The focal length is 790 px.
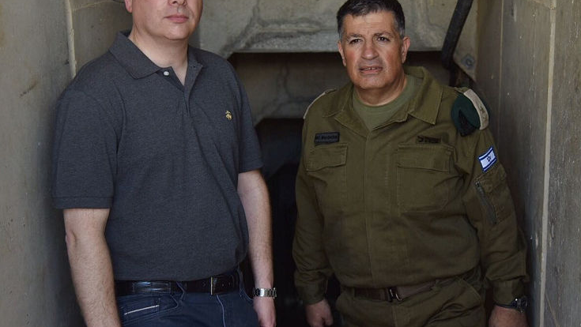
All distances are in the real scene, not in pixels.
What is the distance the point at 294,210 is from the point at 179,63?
11.2 ft

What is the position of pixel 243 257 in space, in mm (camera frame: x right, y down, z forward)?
(-135, 271, 2316)

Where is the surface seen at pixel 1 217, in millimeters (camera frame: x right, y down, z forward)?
(-604, 113, 1695)

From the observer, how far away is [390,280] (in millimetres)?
2604

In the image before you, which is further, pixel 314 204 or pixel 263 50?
pixel 263 50

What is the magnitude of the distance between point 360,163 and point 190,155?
0.72 meters

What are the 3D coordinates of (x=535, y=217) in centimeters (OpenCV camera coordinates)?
(75, 17, 240)

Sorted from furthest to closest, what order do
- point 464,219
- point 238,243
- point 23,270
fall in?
point 464,219
point 238,243
point 23,270

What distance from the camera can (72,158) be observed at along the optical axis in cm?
189

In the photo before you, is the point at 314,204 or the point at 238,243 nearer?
the point at 238,243

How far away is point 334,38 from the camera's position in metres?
3.84

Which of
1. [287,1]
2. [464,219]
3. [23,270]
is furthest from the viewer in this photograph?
[287,1]

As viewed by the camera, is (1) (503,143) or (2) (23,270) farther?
(1) (503,143)

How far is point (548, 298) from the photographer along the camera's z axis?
2210 mm

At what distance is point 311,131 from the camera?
2.77 meters

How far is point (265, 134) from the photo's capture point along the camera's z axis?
5.27 meters

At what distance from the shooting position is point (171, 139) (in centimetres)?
206

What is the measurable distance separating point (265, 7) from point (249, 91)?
0.86 m

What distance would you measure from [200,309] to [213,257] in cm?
14

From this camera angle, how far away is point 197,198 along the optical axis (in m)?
2.10

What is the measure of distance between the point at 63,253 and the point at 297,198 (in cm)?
99

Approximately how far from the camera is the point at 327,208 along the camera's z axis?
2.69 meters

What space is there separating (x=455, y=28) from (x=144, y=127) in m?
1.79
